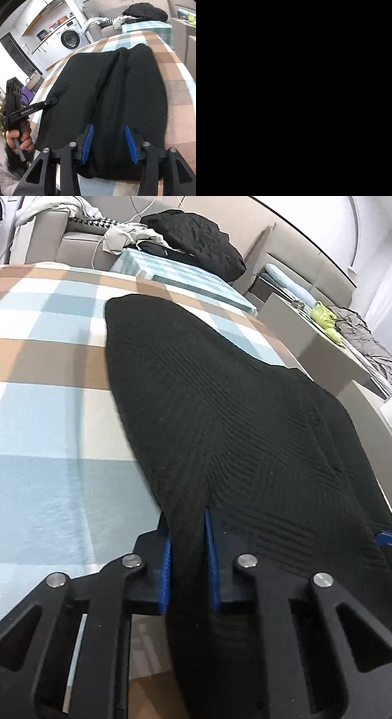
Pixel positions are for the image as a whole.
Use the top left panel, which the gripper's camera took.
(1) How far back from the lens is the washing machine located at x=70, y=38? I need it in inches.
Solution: 72.3 inches
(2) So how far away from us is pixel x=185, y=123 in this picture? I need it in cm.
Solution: 8.6 centimetres
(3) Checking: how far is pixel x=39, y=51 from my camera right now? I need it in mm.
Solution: 2189 millimetres
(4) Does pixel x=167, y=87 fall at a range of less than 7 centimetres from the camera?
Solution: no
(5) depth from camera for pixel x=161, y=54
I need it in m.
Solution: 0.203 metres
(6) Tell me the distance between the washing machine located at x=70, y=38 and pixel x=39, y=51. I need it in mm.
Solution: 1239 millimetres
